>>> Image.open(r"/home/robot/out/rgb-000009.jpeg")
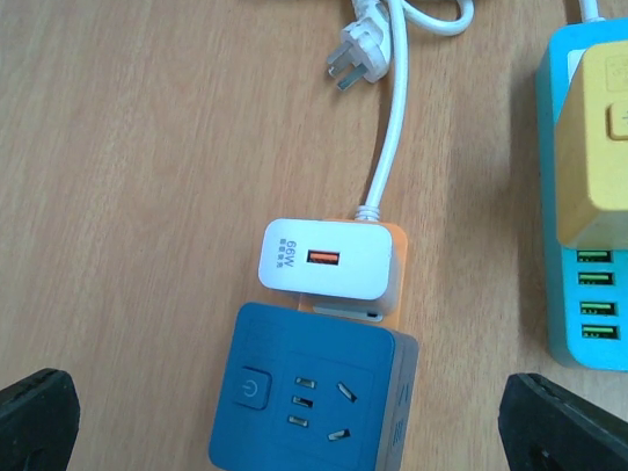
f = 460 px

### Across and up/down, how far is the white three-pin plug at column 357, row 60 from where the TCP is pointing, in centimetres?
3.7 right, then 4.9 up

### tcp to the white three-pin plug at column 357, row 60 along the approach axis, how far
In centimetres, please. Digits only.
20.7

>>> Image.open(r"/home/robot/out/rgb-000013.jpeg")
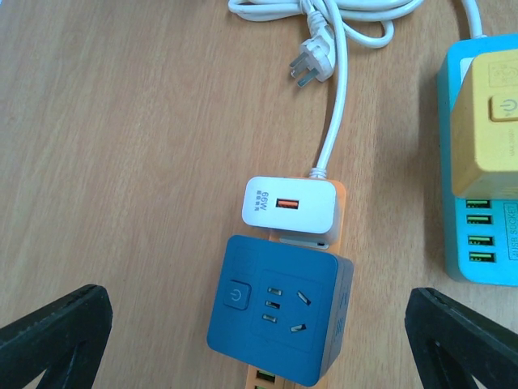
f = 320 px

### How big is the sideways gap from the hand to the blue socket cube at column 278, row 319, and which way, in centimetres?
0.9 right

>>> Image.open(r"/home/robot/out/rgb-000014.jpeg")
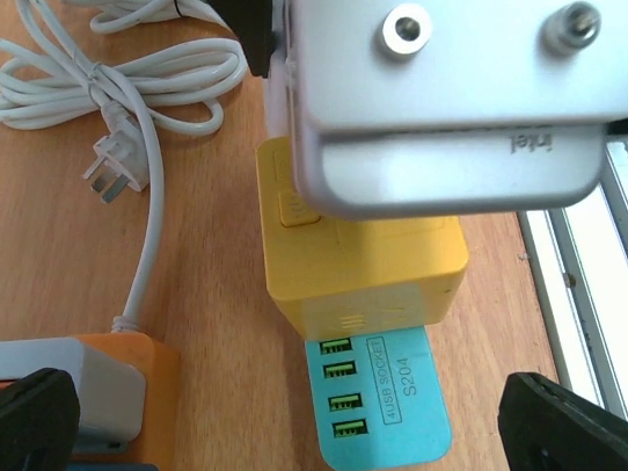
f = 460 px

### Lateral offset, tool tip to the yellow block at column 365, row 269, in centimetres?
2.2 right

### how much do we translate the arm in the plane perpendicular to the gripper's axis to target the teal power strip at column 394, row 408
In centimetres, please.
3.9 right, then 5.9 down

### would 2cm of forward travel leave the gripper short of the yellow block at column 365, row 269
yes

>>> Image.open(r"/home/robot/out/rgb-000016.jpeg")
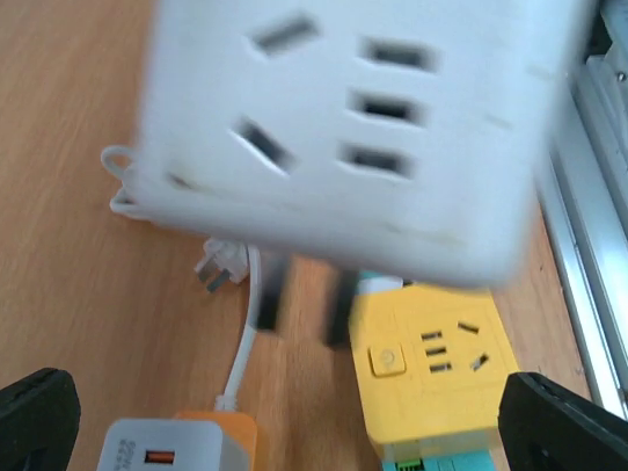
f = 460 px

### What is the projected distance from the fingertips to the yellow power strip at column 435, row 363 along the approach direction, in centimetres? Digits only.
6.3

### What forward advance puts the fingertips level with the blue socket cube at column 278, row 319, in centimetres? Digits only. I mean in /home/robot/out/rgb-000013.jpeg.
3.7

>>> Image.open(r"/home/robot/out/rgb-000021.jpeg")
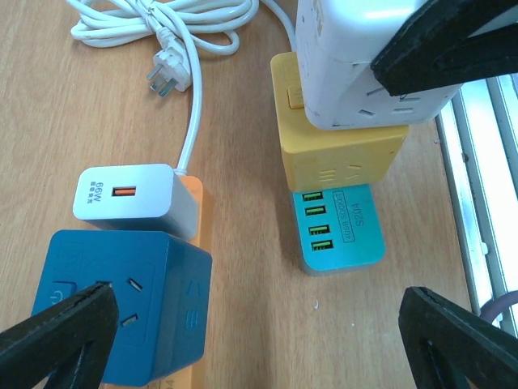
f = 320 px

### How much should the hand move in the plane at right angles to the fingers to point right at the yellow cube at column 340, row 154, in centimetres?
3.9 right, then 2.1 up

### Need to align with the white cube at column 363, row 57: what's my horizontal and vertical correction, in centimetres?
3.1 right, then 6.7 up

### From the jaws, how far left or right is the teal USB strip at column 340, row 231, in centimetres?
4.8 right

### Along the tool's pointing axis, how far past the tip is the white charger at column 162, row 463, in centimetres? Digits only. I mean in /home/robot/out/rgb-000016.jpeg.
4.8

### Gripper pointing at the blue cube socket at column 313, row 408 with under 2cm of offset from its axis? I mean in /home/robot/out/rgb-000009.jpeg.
no

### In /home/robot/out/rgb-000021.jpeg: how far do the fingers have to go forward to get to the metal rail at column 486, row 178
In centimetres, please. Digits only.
13.6

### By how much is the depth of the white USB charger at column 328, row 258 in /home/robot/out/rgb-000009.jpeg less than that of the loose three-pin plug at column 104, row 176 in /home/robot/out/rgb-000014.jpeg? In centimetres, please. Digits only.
8.3

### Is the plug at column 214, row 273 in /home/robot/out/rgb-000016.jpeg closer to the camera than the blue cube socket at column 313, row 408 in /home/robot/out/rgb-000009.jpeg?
no

